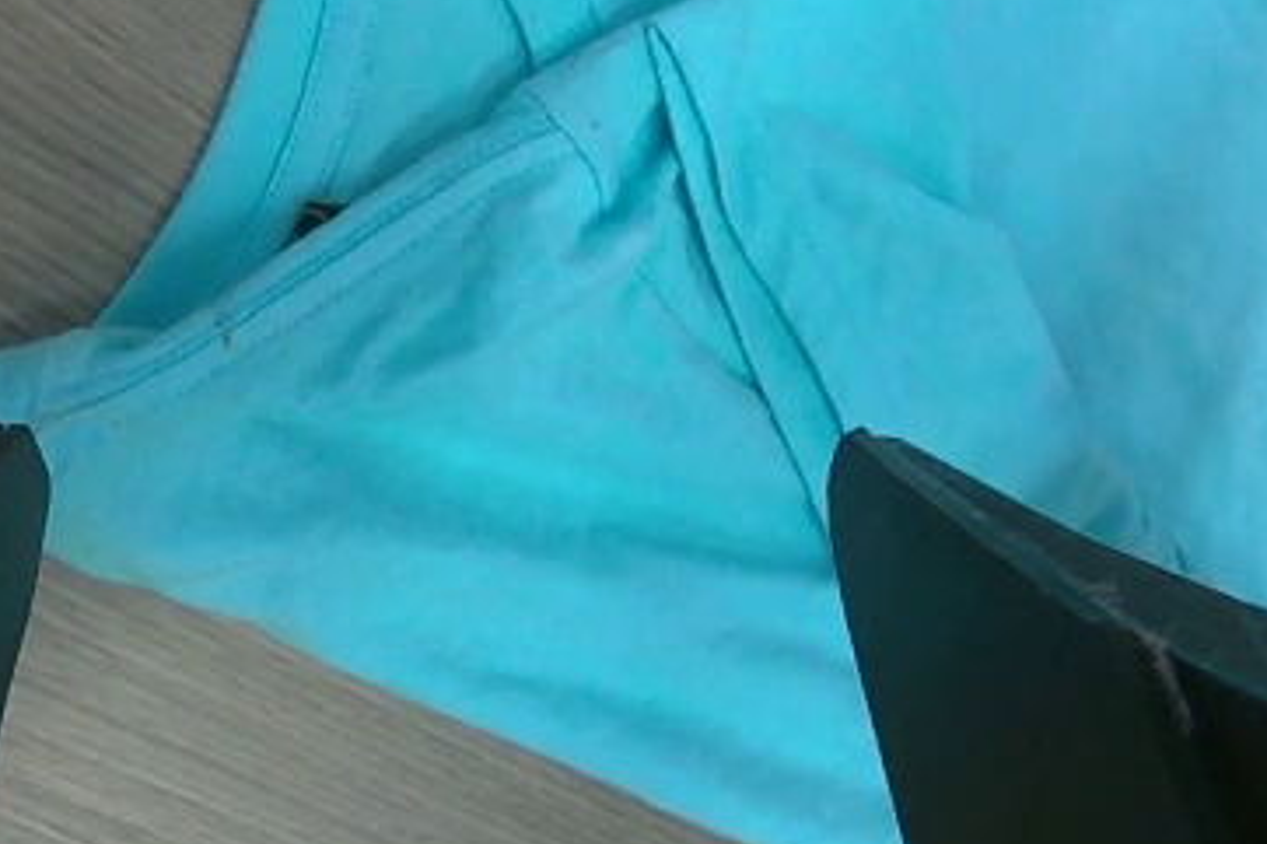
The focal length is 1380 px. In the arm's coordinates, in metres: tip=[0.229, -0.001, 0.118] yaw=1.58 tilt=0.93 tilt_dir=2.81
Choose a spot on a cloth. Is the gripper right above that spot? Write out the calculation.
Cloth: pixel (831, 1)
Going straight down, the gripper lands at: (220, 386)
Gap right in the picture ≈ 0.131 m
Gap up in the picture ≈ 0.075 m
Picture right, in the arm's axes = (cos(yaw), sin(yaw)) = (cos(1.58), sin(1.58)) = (-0.009, 1.000)
Picture up, in the arm's axes = (-sin(yaw), cos(yaw)) = (-1.000, -0.009)
Move = gap right × picture right + gap up × picture up = 0.131 × (-0.009, 1.000) + 0.075 × (-1.000, -0.009) = (-0.076, 0.130) m
Goal = tip + move = (0.229, -0.001) + (-0.076, 0.130) = (0.153, 0.129) m
Distance to move = √((-0.076)² + 0.130²) = 0.151 m
Lined up (within 0.02 m)? 0.151 ≥ 0.02, so no
